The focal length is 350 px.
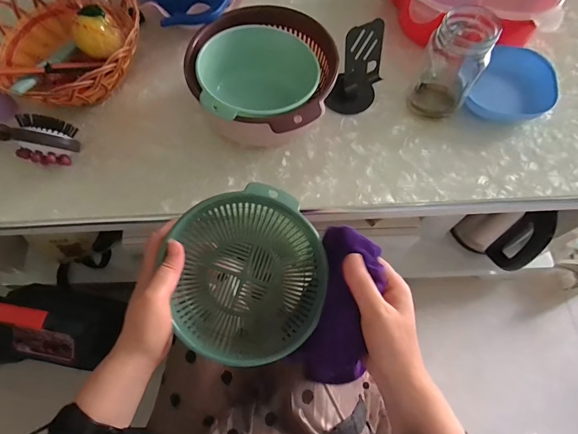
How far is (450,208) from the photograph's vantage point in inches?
20.20

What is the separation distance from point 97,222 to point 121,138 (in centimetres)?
13.9

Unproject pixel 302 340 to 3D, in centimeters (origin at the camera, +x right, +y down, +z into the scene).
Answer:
(1.3, 12.0, 33.2)

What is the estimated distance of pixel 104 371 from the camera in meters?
0.29

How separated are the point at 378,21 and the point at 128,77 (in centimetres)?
39.9

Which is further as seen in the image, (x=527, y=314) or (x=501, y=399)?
(x=527, y=314)

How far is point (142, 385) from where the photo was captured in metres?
0.31

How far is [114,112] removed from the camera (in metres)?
0.56

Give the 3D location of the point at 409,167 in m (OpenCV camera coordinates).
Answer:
(0.171, -0.068, 0.530)

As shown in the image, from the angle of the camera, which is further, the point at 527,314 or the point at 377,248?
the point at 527,314

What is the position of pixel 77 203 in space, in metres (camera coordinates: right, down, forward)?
(-0.305, -0.018, 0.487)

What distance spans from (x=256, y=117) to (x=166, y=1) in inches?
12.19

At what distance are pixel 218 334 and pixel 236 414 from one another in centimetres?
12.9

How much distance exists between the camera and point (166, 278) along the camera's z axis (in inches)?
12.09

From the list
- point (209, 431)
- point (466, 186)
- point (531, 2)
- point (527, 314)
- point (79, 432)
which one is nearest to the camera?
point (79, 432)

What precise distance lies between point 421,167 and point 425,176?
1.6cm

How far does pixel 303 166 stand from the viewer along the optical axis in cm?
52.7

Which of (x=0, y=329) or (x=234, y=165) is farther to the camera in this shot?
(x=0, y=329)

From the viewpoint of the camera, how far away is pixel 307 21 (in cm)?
50.2

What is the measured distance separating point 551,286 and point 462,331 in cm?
26.2

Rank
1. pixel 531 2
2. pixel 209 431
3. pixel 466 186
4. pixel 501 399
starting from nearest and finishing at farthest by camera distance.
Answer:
pixel 209 431 < pixel 466 186 < pixel 531 2 < pixel 501 399

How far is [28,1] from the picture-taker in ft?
1.79

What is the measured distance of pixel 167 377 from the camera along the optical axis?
1.478 ft
